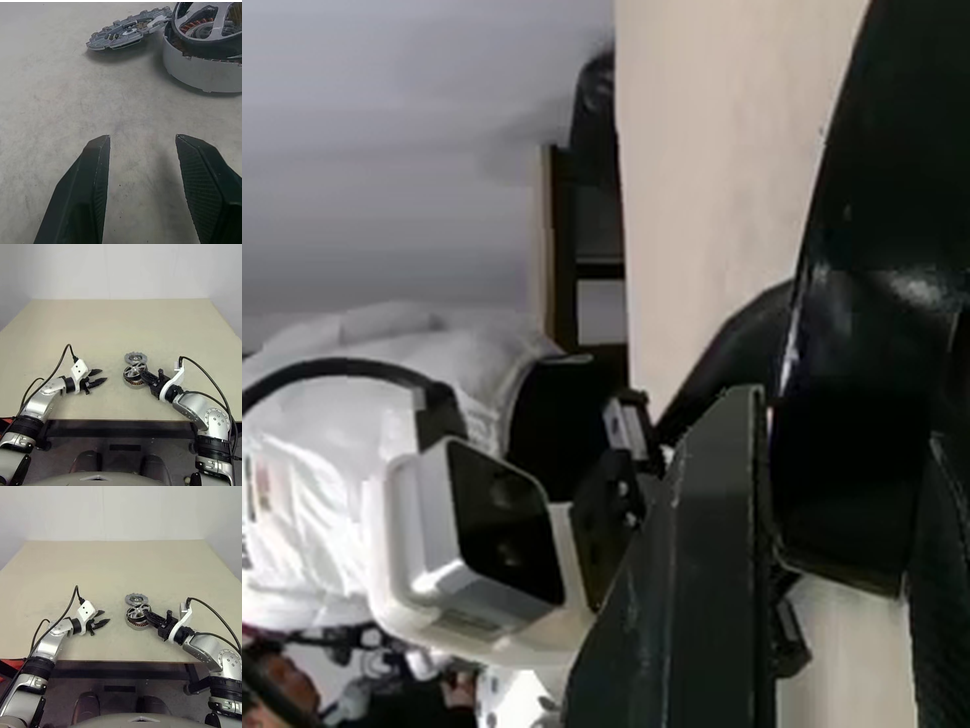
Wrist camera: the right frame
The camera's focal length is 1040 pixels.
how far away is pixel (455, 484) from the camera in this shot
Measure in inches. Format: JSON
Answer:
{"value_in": 10.5}
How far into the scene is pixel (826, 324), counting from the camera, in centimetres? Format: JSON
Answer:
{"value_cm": 9.2}
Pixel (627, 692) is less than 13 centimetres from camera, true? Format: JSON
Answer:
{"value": true}
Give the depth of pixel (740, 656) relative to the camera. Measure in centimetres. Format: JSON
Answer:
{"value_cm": 6.7}
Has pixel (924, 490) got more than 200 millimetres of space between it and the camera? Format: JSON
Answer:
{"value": false}
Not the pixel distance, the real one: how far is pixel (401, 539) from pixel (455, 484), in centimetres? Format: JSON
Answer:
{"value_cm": 2.0}
